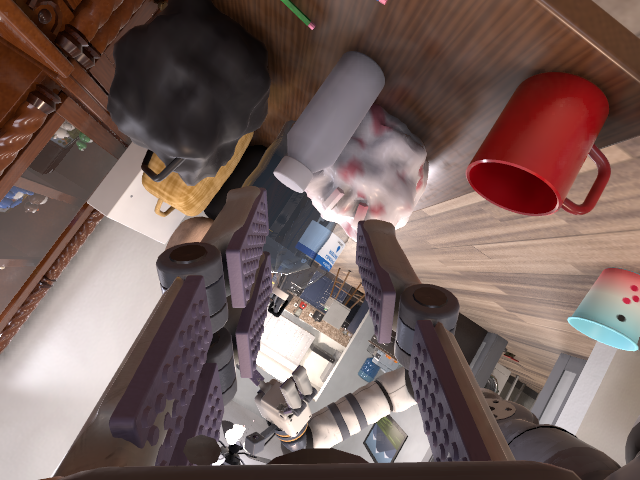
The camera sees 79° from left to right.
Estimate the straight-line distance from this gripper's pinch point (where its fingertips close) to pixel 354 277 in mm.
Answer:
7092

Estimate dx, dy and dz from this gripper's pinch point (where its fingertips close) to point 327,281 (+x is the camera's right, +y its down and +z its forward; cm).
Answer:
(17.4, 94.4, 870.8)

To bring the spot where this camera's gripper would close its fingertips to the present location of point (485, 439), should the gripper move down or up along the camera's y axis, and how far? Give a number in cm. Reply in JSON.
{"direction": "down", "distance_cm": 2.5}

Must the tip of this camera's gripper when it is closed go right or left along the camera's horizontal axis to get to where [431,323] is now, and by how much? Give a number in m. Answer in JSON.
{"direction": "right", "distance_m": 0.029}

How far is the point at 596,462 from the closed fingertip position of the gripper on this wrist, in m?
0.360

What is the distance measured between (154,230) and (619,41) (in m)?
1.324

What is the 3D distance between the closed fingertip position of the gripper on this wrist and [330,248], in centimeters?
86.5

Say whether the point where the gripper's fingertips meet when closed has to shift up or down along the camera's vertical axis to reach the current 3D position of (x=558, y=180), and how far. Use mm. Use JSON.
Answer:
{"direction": "up", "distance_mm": 62}

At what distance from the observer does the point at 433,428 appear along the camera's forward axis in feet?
0.254

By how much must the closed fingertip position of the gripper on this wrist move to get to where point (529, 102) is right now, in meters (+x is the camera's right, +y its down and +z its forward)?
(0.201, -0.139, 0.233)

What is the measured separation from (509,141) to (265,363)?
27.451 feet

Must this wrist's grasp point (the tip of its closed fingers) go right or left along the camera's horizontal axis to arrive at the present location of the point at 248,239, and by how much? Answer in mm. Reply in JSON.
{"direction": "left", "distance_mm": 17}

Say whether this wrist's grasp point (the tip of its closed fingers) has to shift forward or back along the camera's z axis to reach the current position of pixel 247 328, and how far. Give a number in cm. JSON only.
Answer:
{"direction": "back", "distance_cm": 2.3}

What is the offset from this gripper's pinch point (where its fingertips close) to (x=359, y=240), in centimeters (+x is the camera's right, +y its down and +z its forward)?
(1.7, -0.9, 0.7)

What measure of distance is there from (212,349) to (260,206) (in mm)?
49

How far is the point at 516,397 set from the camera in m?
6.614

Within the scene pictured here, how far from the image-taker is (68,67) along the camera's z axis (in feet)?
2.713

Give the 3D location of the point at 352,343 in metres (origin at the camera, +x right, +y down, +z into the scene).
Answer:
(0.537, 1.711, 6.369)

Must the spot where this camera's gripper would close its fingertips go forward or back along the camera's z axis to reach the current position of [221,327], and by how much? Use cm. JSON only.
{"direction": "back", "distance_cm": 3.5}

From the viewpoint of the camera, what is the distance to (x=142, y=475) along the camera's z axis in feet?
0.069
